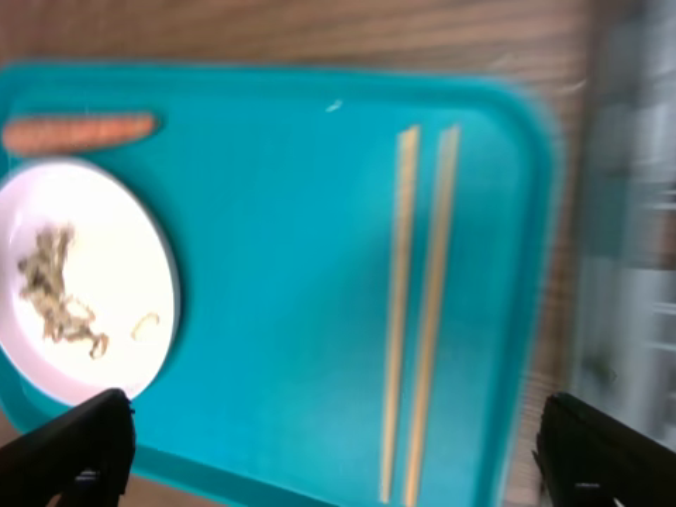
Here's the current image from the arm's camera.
- Please estimate how far the white plate @ (x=58, y=192) lies ahead of the gripper tips along its pointing axis.
A) 26 cm
B) 18 cm
- A
- How far off is the tray @ (x=261, y=173) from whoever took this picture?
A) 16 cm
B) 57 cm
C) 30 cm
- C
- do i go right to grab the white plate @ (x=58, y=192)?
A) No
B) Yes
- A
